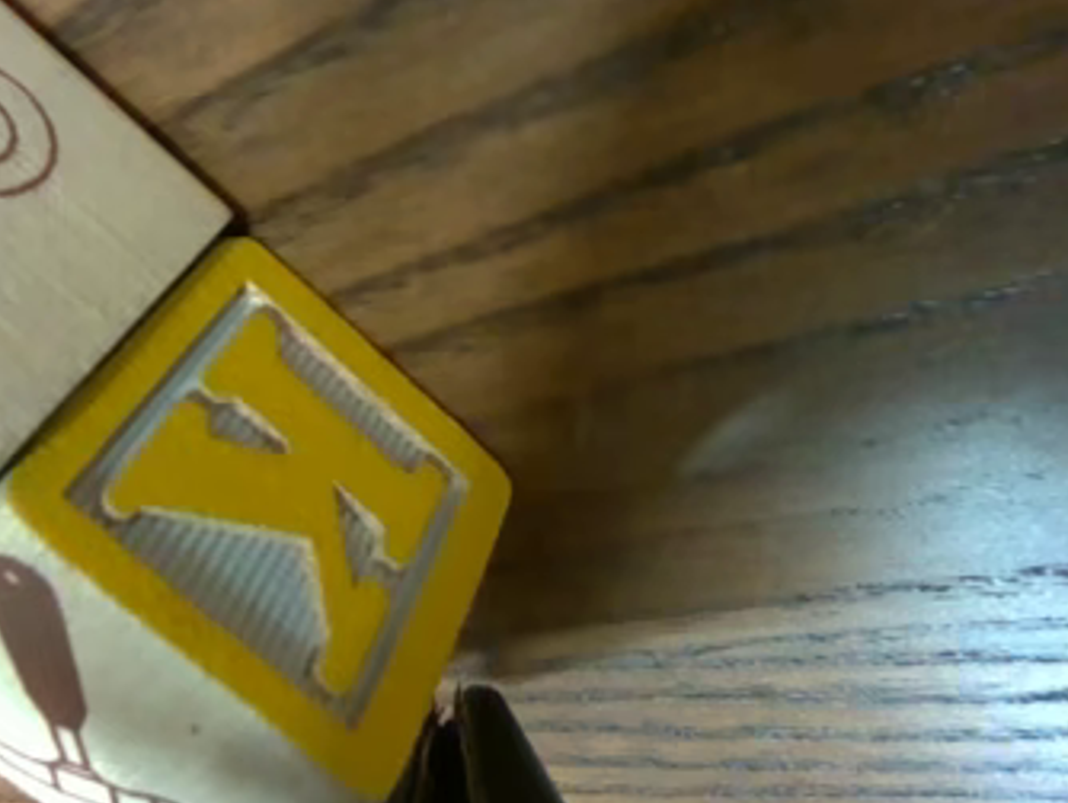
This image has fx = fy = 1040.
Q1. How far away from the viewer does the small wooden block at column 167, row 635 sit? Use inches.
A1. ~2.3 inches

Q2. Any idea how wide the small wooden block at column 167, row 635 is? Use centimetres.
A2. ~3.9 centimetres

